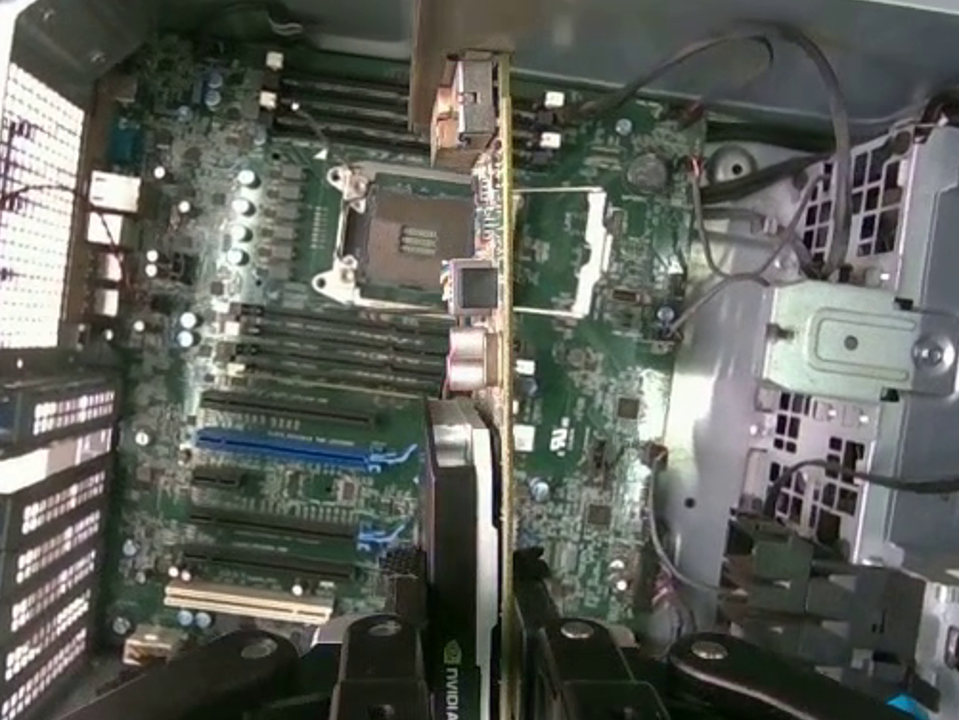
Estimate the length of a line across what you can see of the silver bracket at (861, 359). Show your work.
True size ≈ 4.8 cm
Edge pixels: (856, 400), (872, 290)
Size in pixels = √((872 - 856)² + (400 - 290)²) = 111 px
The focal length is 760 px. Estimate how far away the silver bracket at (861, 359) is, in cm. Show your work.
Distance = focal length · true size / size in pixels = 760 · 4.8 / 111 = 32.9 cm
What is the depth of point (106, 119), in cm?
37.3
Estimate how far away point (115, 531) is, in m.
0.395
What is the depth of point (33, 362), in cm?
33.1
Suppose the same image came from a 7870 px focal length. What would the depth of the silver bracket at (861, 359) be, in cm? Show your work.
Distance = focal length · true size / size in pixels = 7870 · 4.8 / 111 = 340.3 cm
